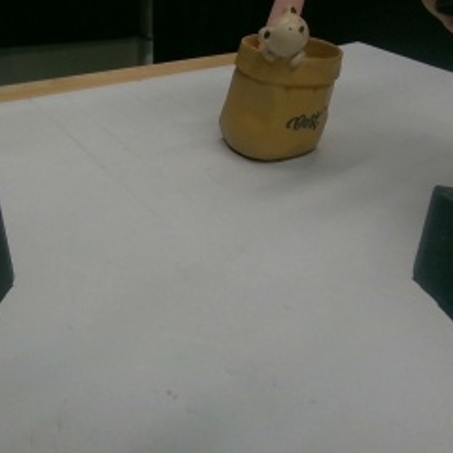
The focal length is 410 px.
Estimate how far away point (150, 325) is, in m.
0.19
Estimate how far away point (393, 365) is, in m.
0.18
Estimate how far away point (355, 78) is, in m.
0.52
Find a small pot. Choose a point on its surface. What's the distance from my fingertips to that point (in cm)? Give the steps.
Where the fingertips would meet: at (211, 209), depth ≈ 10.8 cm
Small pot: at (280, 97), depth ≈ 28.6 cm
Ahead = object depth − fingertip depth = 28.6 − 10.8 = 17.8 cm
Right of the fingertips ≈ 5.6 cm
Down from the fingertips ≈ -8.6 cm
Straight-line distance = √(ahead² + right² + down²) = √(17.8² + 5.6² + (-8.6)²) = 20.5 cm
